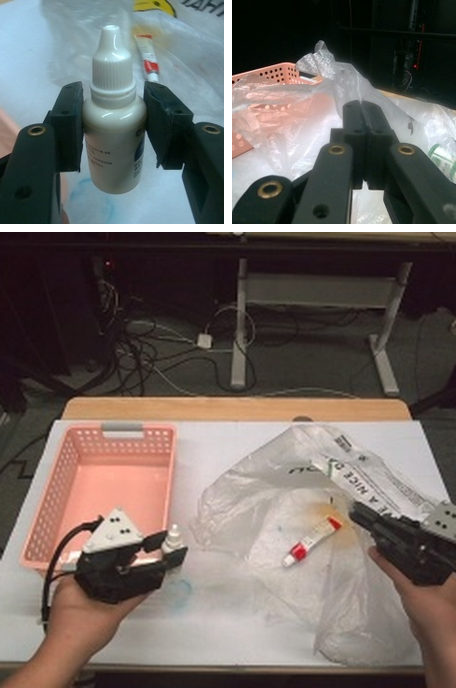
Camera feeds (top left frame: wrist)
How wide is the dropper bottle at (113, 122) from the gripper's point of view (cm)? about 3.1 centimetres
